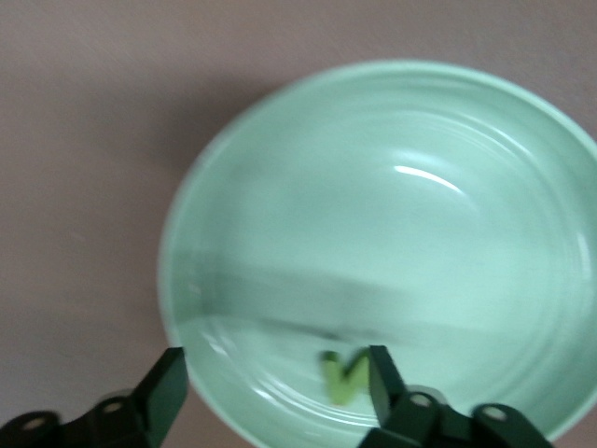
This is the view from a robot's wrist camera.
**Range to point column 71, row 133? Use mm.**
172

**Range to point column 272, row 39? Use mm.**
151

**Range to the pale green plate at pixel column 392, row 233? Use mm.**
167

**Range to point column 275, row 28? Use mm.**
150

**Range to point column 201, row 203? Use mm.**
158

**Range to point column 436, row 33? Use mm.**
144

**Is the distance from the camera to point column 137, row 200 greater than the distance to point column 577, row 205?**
Yep

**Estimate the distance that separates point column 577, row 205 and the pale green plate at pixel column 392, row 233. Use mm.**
75

